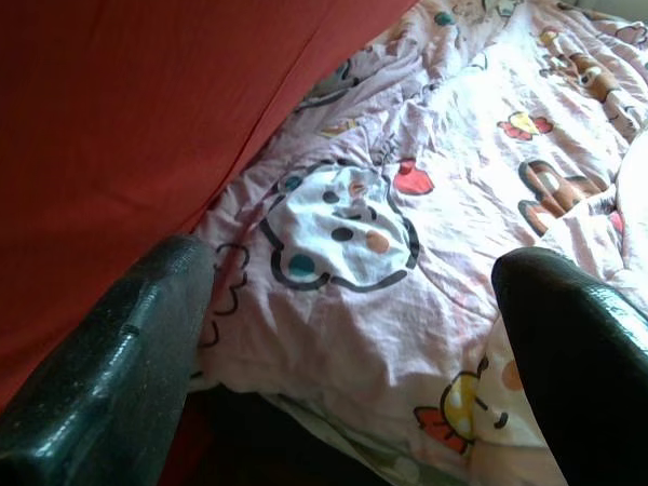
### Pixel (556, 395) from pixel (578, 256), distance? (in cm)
45.2 centimeters.

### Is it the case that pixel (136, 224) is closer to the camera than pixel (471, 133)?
Yes.

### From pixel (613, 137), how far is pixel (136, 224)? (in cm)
81.2 centimeters.

